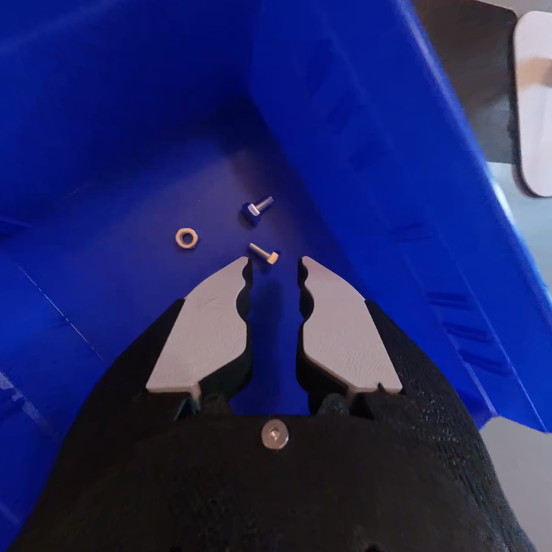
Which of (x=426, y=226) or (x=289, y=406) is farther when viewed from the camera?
(x=289, y=406)

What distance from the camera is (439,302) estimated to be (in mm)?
138

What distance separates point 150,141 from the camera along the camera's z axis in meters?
0.15

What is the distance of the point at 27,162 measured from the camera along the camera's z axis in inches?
4.39

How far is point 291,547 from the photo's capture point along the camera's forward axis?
0.120 feet

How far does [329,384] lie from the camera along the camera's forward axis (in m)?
0.07

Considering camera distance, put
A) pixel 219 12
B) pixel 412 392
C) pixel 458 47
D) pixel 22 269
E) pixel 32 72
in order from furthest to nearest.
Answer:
1. pixel 458 47
2. pixel 22 269
3. pixel 219 12
4. pixel 32 72
5. pixel 412 392

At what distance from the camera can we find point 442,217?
0.11 meters

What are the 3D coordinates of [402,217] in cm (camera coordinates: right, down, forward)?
(6.7, -3.1, 12.4)

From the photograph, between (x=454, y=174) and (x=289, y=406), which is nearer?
(x=454, y=174)

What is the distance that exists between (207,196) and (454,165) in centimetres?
13.7

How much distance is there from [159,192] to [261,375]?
148mm

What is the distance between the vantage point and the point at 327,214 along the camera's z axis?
174 mm

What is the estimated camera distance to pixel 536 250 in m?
0.23

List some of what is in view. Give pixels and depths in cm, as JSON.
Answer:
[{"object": "loose nut", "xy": [186, 238], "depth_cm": 15.9}, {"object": "blue bin", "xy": [373, 149], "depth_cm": 11.3}, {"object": "small bolt", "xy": [264, 256], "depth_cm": 16.1}]

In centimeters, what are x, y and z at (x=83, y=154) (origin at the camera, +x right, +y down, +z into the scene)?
(-10.5, -6.6, 12.6)

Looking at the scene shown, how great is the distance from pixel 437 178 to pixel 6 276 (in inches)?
8.86

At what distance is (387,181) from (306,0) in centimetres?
8.3
